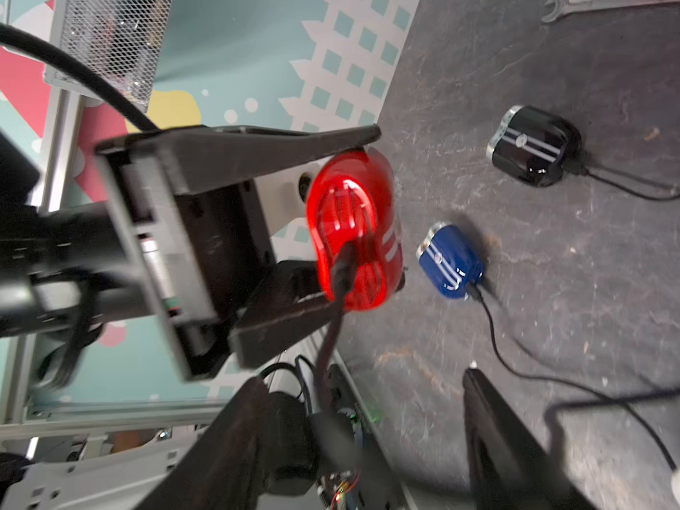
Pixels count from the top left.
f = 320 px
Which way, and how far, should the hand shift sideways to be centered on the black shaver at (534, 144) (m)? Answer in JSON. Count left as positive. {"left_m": -0.139}
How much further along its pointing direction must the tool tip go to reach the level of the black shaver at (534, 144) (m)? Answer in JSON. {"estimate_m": 0.200}
